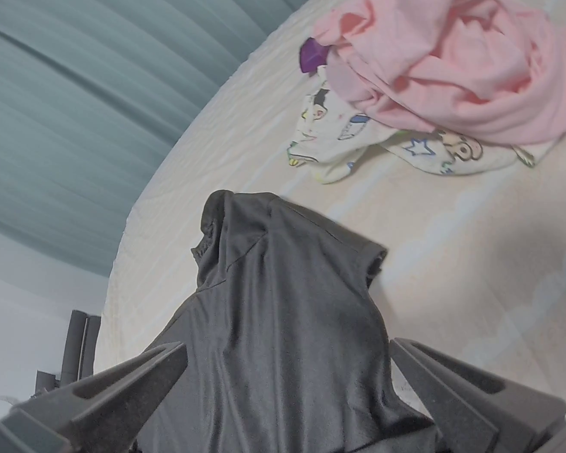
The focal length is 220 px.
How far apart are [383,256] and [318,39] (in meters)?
0.24

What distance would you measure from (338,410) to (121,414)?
0.13 m

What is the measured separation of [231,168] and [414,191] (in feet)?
1.05

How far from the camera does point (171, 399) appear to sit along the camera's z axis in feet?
0.78

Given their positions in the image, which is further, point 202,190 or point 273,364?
point 202,190

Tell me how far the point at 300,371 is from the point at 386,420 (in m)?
0.07

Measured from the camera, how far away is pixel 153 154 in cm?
134.9

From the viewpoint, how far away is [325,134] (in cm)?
20.5

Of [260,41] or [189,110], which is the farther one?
[189,110]

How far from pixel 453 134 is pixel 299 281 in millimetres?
165

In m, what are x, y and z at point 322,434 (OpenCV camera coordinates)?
(0.028, 0.146, 0.118)

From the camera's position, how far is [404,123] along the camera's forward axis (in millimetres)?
148

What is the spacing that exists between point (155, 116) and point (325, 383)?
1.56 m

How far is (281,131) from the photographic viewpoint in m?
0.33

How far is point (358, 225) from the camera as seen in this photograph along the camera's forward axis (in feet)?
0.59

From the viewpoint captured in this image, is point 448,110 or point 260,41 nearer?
point 448,110

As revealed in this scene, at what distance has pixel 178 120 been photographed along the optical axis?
49.48 inches

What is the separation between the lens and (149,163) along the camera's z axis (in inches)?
54.48

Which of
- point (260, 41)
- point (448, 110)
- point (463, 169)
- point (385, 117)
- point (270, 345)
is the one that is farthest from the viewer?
point (260, 41)

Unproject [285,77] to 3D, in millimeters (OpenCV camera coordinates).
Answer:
(5, -327, 436)

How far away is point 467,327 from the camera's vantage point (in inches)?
3.95

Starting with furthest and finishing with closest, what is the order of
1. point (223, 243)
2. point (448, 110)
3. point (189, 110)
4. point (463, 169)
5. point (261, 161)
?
point (189, 110) → point (261, 161) → point (223, 243) → point (463, 169) → point (448, 110)

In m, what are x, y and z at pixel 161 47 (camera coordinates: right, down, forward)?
(-0.668, -0.997, 0.935)
